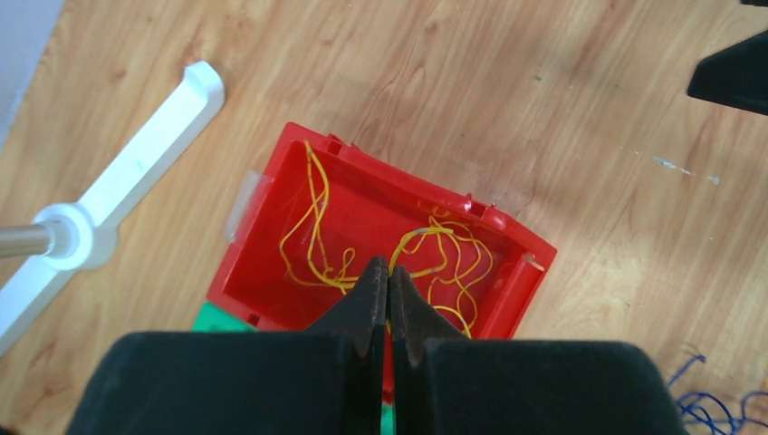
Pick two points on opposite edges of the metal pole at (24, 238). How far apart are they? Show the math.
Real span ≈ 2.1 cm
Endpoints: (23, 226), (26, 255)
Apparent span = √((26 − 23)² + (255 − 226)²) = 29 px
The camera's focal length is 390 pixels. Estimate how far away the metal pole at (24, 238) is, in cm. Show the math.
Depth = focal length × real span ÷ apparent span = 390 × 2.1 ÷ 29 = 28.2 cm
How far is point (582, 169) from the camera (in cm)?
27.4
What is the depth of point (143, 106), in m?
0.341
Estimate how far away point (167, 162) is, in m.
0.325
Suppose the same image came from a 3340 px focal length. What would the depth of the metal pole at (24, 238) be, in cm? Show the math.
Depth = focal length × real span ÷ apparent span = 3340 × 2.1 ÷ 29 = 241.9 cm
